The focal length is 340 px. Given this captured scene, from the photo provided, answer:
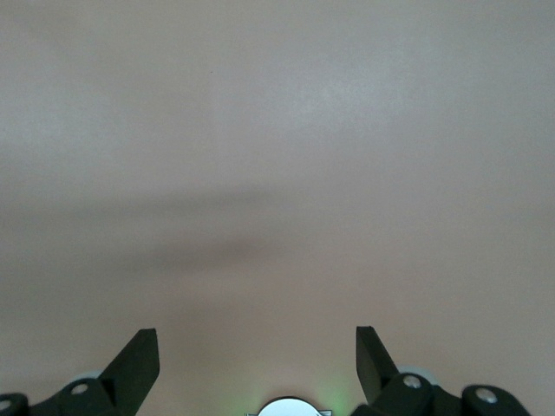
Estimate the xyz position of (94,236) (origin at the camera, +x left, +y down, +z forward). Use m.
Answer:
(0.364, 0.053, 0.657)

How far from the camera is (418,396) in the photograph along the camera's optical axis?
0.10 m

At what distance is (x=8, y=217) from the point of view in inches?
25.66

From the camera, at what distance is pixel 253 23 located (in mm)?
568

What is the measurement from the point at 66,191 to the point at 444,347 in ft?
2.69

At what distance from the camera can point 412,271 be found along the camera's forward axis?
0.66 m

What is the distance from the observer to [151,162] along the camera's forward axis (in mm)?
624

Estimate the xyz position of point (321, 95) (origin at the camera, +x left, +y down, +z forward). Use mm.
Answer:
(-73, -201, 592)

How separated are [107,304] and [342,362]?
1.652 feet

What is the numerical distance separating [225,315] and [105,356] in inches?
10.84

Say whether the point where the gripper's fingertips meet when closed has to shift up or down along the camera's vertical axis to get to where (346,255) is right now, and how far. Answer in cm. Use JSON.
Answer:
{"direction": "down", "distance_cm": 3.0}

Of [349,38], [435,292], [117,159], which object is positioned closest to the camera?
[349,38]

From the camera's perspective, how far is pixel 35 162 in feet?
2.06

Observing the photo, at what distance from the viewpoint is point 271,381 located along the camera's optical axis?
71.8cm

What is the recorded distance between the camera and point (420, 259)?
0.66 metres

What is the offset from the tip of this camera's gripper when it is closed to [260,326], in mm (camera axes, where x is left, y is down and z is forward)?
(29, 182, 528)

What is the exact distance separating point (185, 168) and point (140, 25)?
0.834 ft

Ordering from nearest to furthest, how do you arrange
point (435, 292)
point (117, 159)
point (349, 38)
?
1. point (349, 38)
2. point (117, 159)
3. point (435, 292)

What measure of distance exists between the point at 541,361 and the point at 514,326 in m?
0.10

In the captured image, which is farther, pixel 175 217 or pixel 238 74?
pixel 175 217

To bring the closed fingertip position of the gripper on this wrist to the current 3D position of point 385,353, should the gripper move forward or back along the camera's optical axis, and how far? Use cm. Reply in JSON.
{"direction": "back", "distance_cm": 4.1}

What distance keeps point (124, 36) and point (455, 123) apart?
1.977 feet

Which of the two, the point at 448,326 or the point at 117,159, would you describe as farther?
the point at 448,326

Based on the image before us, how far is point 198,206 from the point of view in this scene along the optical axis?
2.103 feet

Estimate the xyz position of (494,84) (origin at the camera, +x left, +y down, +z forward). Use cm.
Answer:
(-37.6, -21.8, 58.1)

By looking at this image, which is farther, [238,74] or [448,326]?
[448,326]

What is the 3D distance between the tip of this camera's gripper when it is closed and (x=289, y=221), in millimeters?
482
